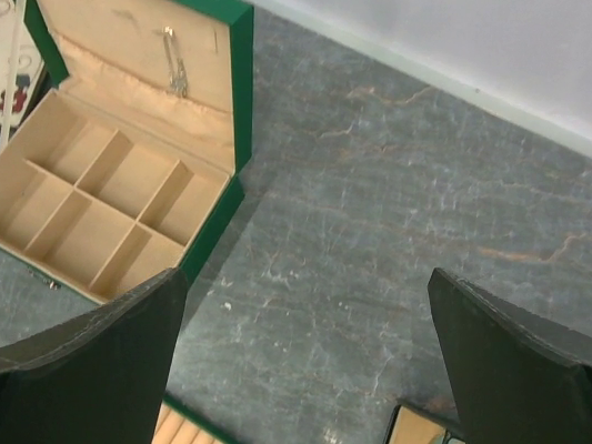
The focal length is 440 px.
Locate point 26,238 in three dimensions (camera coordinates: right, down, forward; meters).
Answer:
(-0.293, 0.017, 0.479)

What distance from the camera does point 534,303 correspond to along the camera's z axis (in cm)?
44.6

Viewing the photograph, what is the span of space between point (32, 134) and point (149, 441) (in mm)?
452

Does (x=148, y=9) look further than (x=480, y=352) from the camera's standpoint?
Yes

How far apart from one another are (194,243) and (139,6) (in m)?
0.207

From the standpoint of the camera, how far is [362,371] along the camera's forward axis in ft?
1.420

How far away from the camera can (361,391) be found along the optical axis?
0.427 meters

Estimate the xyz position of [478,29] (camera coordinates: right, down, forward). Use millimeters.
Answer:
(199, -211, 462)

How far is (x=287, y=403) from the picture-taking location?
0.426 m

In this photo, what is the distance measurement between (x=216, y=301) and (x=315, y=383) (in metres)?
0.132

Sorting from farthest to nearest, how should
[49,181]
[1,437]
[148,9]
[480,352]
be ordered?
[49,181] > [148,9] > [480,352] > [1,437]

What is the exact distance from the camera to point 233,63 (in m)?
0.326

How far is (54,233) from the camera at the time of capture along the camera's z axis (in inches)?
18.33

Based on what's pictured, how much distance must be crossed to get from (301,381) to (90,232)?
0.907ft

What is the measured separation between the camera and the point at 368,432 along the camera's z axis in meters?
0.416

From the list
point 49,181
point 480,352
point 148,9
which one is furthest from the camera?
point 49,181

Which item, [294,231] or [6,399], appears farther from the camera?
[294,231]

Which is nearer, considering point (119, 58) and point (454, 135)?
point (119, 58)

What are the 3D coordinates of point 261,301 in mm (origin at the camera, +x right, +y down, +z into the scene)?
(-36, 83, 457)

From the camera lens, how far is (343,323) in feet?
1.467

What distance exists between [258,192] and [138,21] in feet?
0.680

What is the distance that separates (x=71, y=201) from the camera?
466 mm

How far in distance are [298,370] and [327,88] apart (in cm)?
32.9
